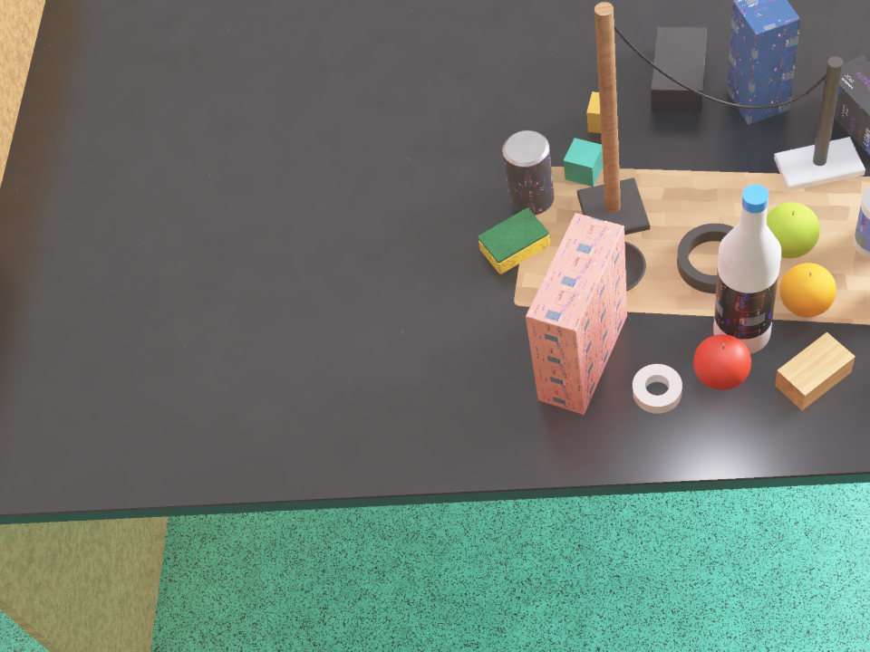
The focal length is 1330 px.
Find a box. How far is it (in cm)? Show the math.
Pixel: (762, 56)
Edge pixels: (729, 50), (796, 54)
Size in pixels = sqrt((796 - 729)^2 + (54 - 50)^2) = 67 px
Real size: about 9.7 cm
Distance from the camera = focal length * real size / size in pixels = 1330 * 9.7 / 67 = 192.6 cm
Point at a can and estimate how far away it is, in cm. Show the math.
Pixel: (528, 171)
Edge pixels: (523, 130), (533, 213)
Size in pixels = sqrt((533 - 523)^2 + (213 - 130)^2) = 84 px
Real size: about 12.7 cm
Distance from the camera = focal length * real size / size in pixels = 1330 * 12.7 / 84 = 201.1 cm
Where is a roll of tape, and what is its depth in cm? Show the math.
Pixel: (653, 400)
Edge pixels: (633, 388), (681, 388)
Size in pixels = 681 - 633 = 48 px
Real size: about 6.4 cm
Distance from the camera = focal length * real size / size in pixels = 1330 * 6.4 / 48 = 177.3 cm
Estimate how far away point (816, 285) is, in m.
1.75
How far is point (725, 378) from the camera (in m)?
1.71
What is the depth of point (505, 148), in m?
1.88
